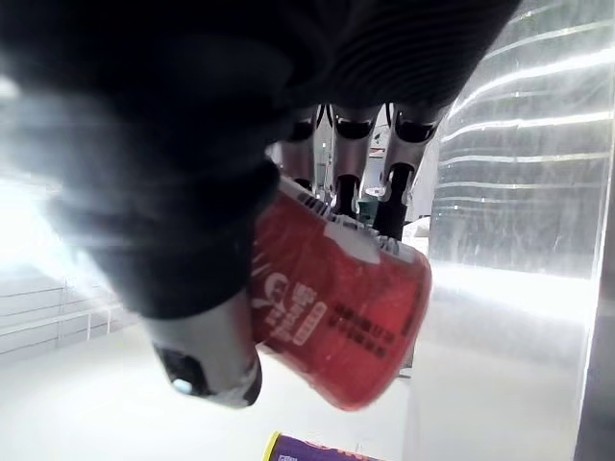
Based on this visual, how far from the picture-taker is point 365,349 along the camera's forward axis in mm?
86

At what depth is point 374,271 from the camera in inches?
3.61

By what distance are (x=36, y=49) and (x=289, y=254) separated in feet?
0.22

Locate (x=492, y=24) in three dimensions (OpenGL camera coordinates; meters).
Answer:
(0.042, 0.047, -0.063)

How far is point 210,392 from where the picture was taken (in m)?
0.08

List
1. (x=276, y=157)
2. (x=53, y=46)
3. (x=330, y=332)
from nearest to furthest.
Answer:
(x=53, y=46) → (x=330, y=332) → (x=276, y=157)

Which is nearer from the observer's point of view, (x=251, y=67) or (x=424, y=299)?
(x=251, y=67)

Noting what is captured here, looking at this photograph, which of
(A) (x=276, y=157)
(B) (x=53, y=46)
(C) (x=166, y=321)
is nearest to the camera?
(B) (x=53, y=46)

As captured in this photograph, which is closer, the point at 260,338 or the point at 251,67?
the point at 251,67

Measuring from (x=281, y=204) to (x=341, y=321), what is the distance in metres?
0.04

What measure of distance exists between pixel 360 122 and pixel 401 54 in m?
0.06

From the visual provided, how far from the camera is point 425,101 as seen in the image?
8.6 centimetres

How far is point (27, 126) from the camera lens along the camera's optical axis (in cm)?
4.5

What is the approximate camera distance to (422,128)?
120 millimetres

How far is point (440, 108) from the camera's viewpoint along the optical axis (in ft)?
0.32

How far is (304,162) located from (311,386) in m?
0.10

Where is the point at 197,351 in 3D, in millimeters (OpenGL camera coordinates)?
(-25, -27, -72)

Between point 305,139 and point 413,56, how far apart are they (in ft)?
0.25

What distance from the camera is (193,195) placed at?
52 mm

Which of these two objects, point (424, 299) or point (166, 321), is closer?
point (166, 321)

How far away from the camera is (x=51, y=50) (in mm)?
39

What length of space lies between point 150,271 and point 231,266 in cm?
1.6

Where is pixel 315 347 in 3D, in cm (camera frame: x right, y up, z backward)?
(0.5, -3.2, -8.7)
